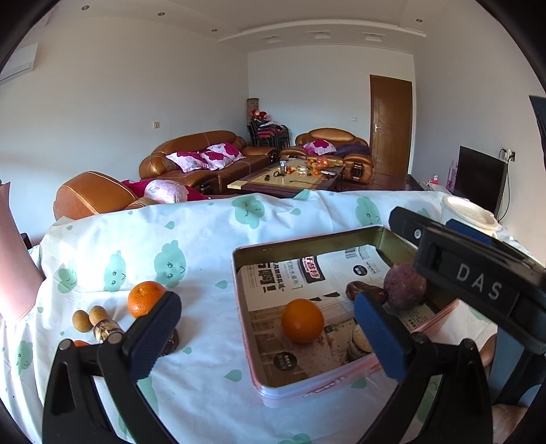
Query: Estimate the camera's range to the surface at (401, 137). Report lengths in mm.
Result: That's 3235 millimeters.
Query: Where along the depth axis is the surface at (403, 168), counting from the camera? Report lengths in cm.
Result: It's about 351.2 centimeters away.
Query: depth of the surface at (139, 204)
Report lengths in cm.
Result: Estimated at 95.1 centimeters.
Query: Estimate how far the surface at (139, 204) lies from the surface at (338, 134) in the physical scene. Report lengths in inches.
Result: Straight line: 141.4 inches.
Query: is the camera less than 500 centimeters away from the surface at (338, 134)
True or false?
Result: true
